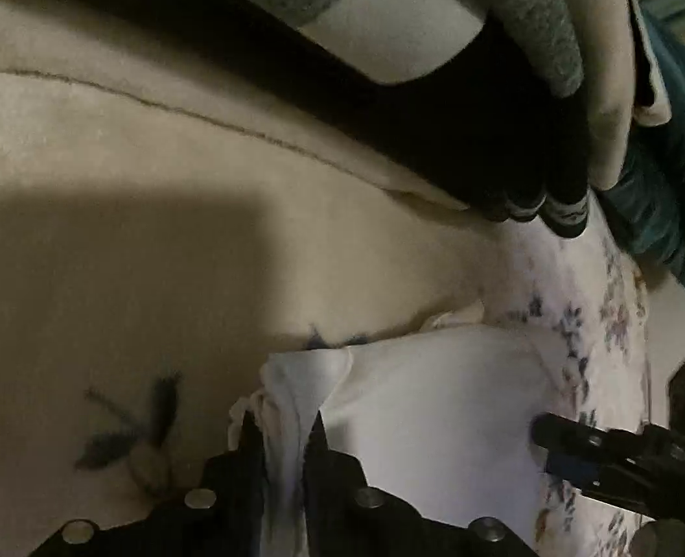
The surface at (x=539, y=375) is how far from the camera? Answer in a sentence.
Seen from the camera, the surface at (x=539, y=375) lies at a depth of 0.243 m.
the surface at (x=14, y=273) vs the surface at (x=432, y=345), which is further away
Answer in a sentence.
Of the surface at (x=14, y=273) and the surface at (x=432, y=345), the more remote from the camera is the surface at (x=432, y=345).
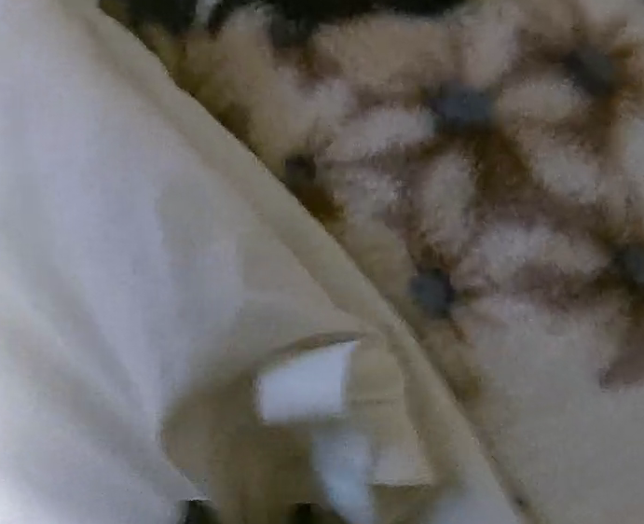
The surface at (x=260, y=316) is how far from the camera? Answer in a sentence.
Seen from the camera, the surface at (x=260, y=316) lies at a depth of 0.098 m.
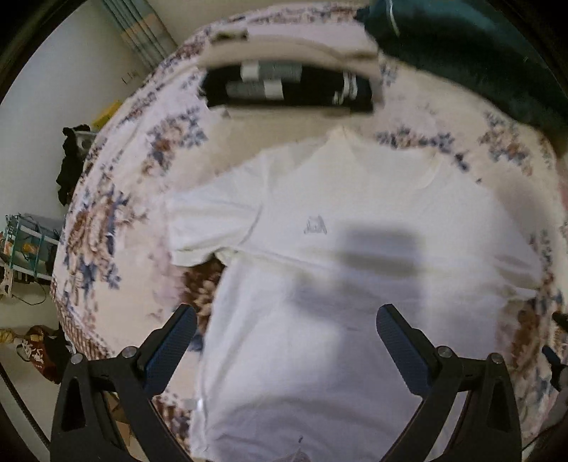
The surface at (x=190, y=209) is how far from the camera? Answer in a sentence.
Seen from the camera, the surface at (x=190, y=209) lies at a depth of 0.356 m.
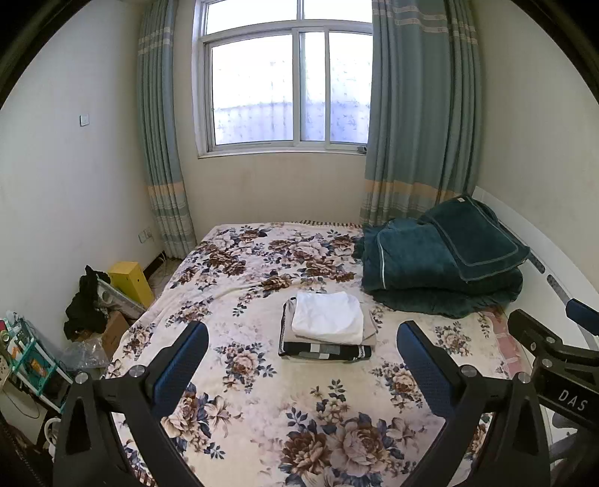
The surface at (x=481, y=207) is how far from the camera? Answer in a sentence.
Seen from the camera, the surface at (x=481, y=207) lies at a depth of 1.031 m.
